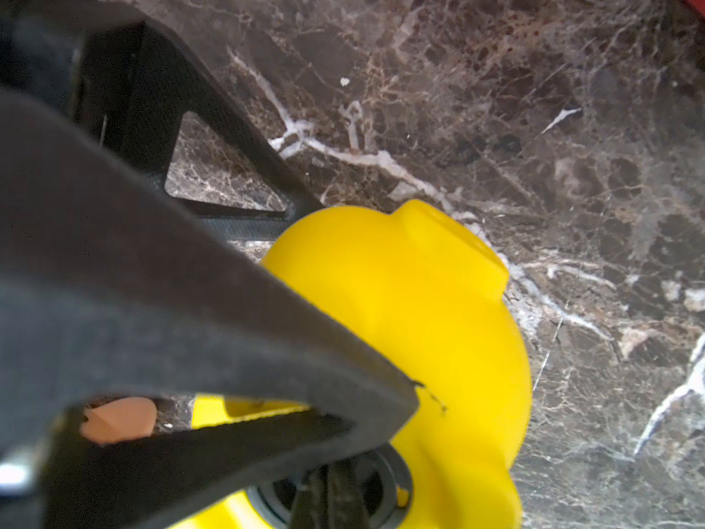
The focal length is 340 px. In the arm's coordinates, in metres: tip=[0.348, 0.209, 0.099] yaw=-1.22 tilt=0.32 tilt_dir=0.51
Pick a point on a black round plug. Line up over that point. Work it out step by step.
Black round plug: pixel (391, 483)
Going straight down, the gripper lands at: (338, 357)
Error right in the picture ~ 0.016 m
Error up in the picture ~ 0.006 m, ignoring height (the point only appears below the landing spot because of the viewpoint)
Picture right, in the arm's axes = (cos(yaw), sin(yaw)) = (cos(-1.22), sin(-1.22)) = (0.344, -0.939)
Picture up, in the arm's axes = (-sin(yaw), cos(yaw)) = (0.939, 0.344)
Move = error right * picture right + error up * picture up = 0.016 * (0.344, -0.939) + 0.006 * (0.939, 0.344) = (0.011, -0.013) m
Goal = tip + move = (0.348, 0.209) + (0.011, -0.013) = (0.359, 0.196) m
Length of the move = sqrt(0.011**2 + (-0.013)**2) = 0.017 m
Lined up before the move (within 0.02 m)? 0.017 < 0.02, so yes
